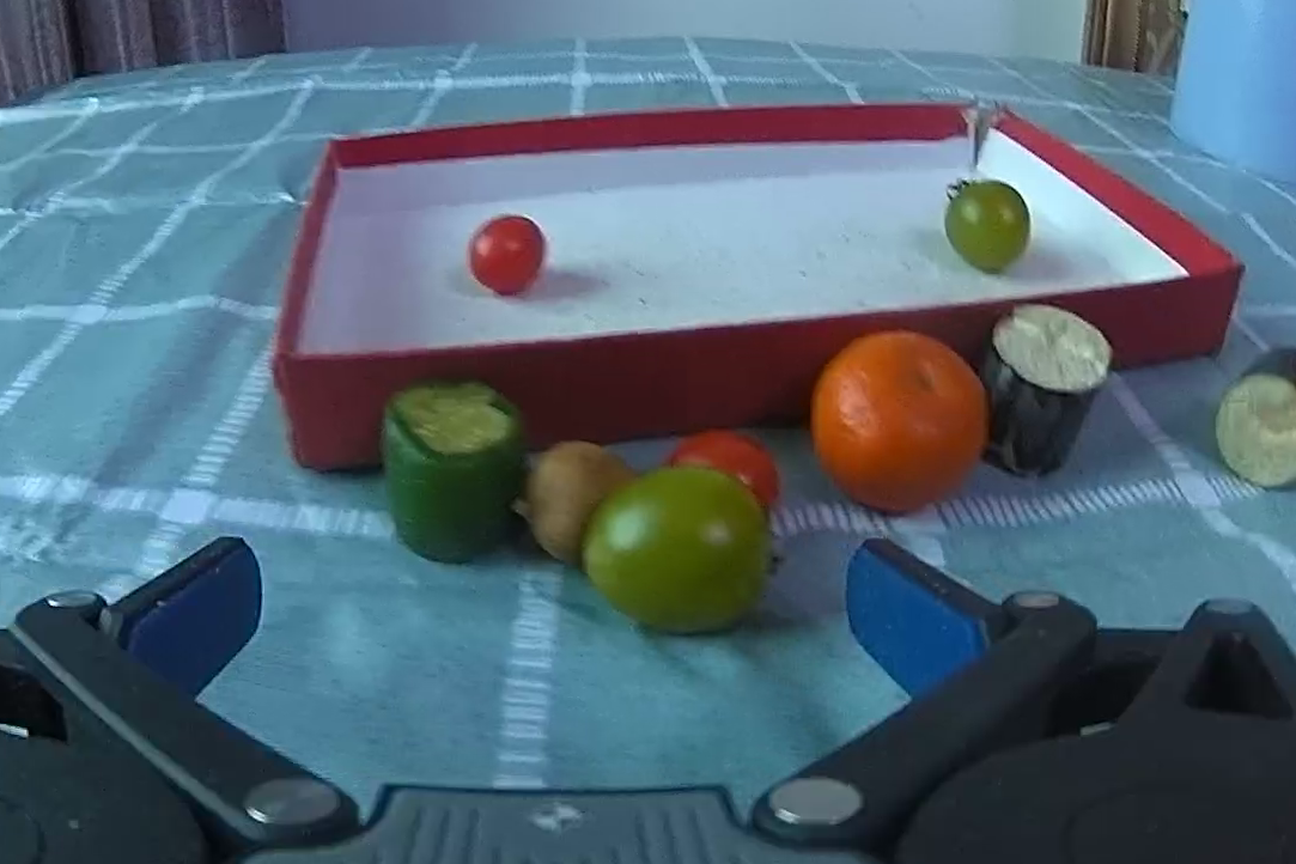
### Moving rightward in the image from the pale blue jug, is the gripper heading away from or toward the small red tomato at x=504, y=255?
Away from.

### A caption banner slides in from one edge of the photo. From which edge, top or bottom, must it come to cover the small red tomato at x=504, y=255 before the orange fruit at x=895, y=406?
Top.

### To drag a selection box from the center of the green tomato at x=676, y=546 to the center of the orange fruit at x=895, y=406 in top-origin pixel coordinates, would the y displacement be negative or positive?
Negative.

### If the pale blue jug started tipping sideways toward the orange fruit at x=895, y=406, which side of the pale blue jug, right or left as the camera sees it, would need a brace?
Left.

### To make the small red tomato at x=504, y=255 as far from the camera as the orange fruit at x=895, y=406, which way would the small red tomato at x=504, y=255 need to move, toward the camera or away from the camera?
Toward the camera.

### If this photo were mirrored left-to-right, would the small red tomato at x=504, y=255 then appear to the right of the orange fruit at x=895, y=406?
Yes.

